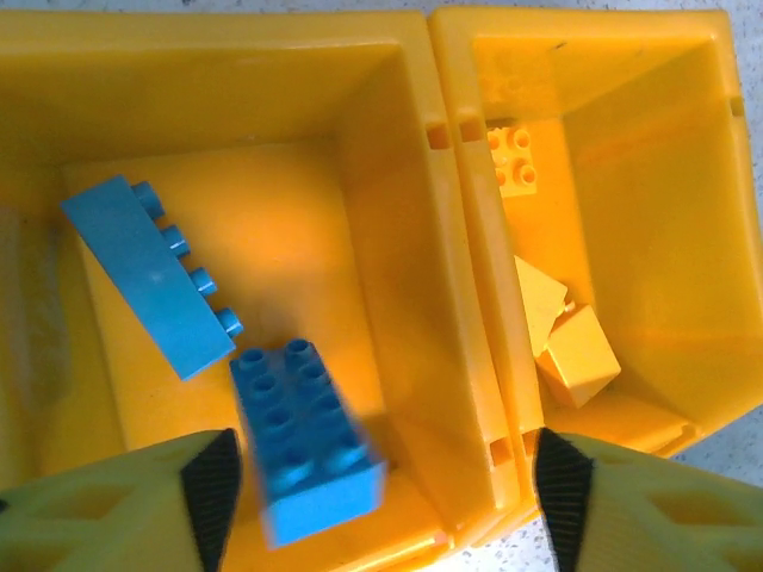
1. Suppose the lens faces south horizontally: is the oblong blue lego at (149, 274) more to the east or west of the image centre?
east
2. If the wrist rolled 180 degrees so the camera is upside down, would the blurred blue lego at (308, 442) show up to the right or left of the oblong blue lego at (149, 274)?
left
3. If the photo were flipped upside down, which of the oblong blue lego at (149, 274) or the blurred blue lego at (308, 442) would end up nearer the bottom edge?
the oblong blue lego
